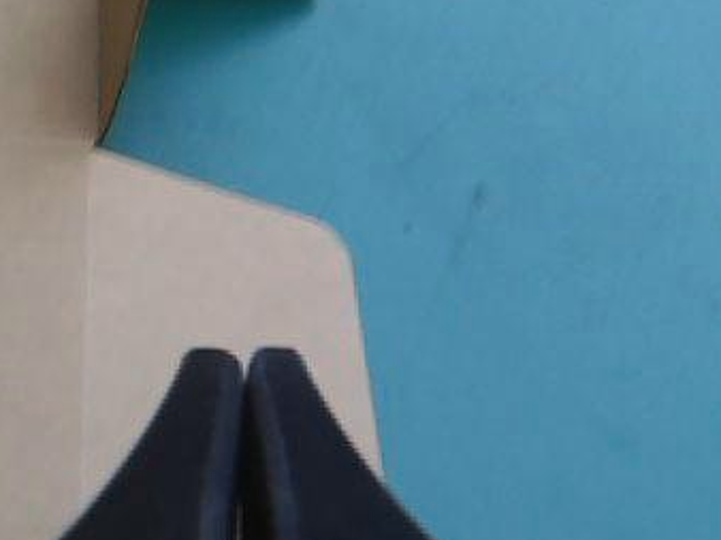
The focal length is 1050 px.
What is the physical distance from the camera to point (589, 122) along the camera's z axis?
1.529 feet

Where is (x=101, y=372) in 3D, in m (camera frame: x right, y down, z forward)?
(-0.086, 0.034, 0.349)

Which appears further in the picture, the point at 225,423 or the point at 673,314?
the point at 673,314

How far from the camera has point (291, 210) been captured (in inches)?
15.83

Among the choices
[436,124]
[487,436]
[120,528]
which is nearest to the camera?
[120,528]

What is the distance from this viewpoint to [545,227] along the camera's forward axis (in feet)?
1.41

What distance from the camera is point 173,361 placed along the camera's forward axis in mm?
358

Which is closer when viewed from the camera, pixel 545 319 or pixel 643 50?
pixel 545 319

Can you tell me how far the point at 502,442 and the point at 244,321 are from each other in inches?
3.79

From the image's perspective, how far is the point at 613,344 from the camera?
0.41 meters

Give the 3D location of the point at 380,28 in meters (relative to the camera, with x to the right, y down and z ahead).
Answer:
(0.010, -0.107, 0.464)

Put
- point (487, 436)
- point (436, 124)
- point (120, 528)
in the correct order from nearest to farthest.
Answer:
point (120, 528) < point (487, 436) < point (436, 124)

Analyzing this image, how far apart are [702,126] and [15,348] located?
31.1 cm

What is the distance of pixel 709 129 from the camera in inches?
19.02

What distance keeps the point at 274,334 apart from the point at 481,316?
0.258ft

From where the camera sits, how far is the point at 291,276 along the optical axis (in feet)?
1.27

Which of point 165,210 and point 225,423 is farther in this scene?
point 165,210

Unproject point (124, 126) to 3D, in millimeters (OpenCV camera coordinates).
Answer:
(-92, -55, 402)

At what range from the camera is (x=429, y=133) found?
0.44 metres

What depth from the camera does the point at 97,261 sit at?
1.210 feet

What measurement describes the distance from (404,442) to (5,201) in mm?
164

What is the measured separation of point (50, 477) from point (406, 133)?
199 millimetres

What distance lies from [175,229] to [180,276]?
0.02m
